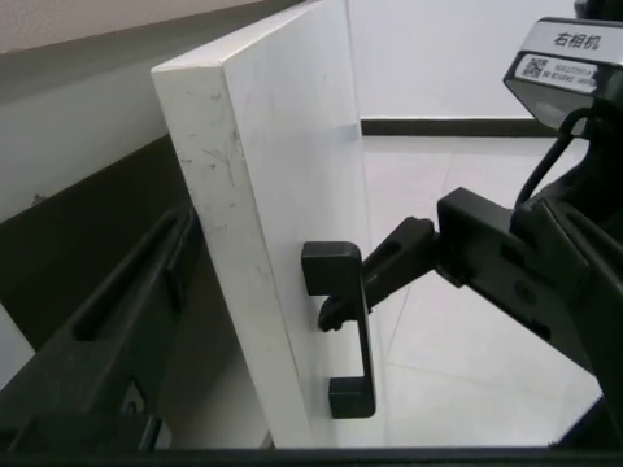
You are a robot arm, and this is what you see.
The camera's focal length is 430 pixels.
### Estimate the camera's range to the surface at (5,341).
22.0 centimeters

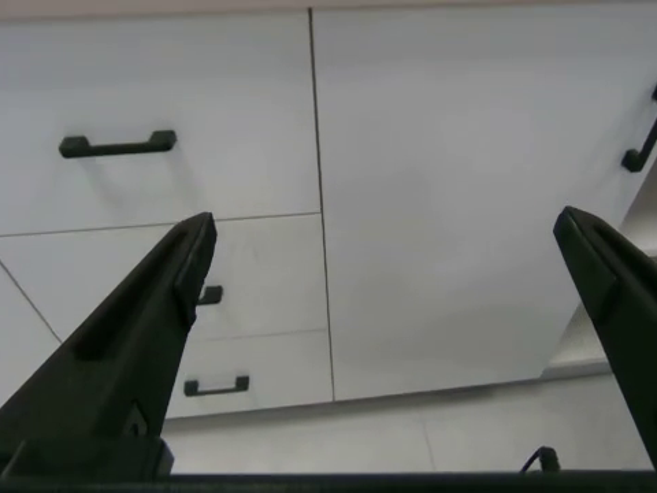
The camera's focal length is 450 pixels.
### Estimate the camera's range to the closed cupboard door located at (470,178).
49.8 centimeters

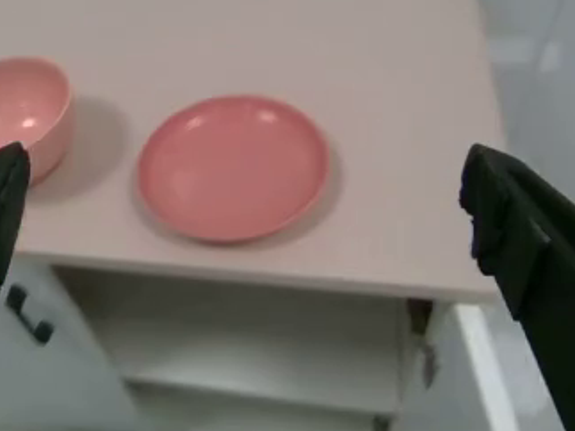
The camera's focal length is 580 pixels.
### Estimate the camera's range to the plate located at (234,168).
53.1 centimeters

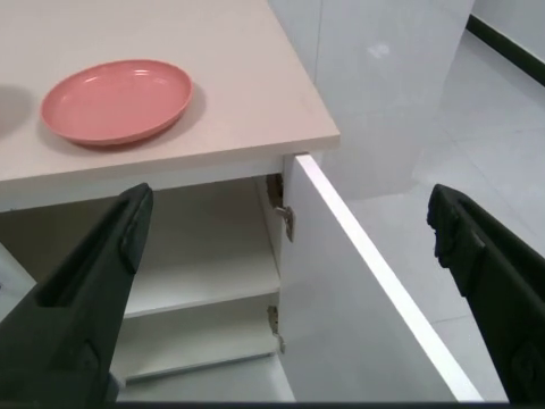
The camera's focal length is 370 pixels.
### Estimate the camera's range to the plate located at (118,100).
45.0 centimeters

